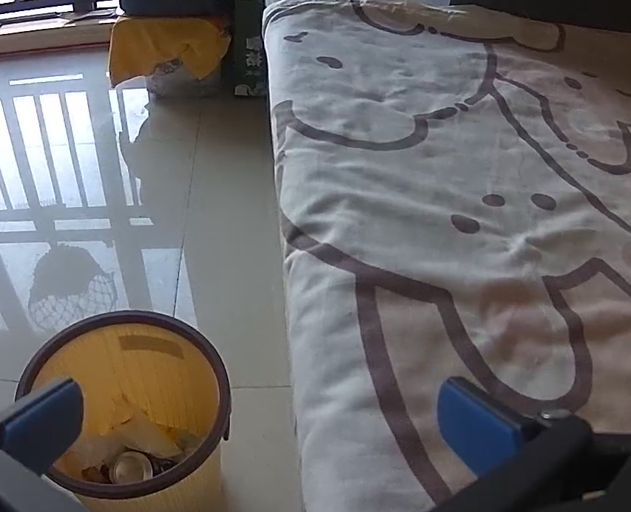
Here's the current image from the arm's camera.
The point at (x=487, y=219) sits 36.3 cm from the camera.
The point at (x=176, y=111) has a depth from the camera of 155.1 cm.
The photo places the point at (x=36, y=433) at a depth of 9.8 cm.
The camera is separated from the point at (x=220, y=250) by 112.4 cm.
The distance between the lens and the point at (x=76, y=89) is 165.9 cm.
From where the picture was taken, the point at (x=602, y=38) is about 66.8 cm away.
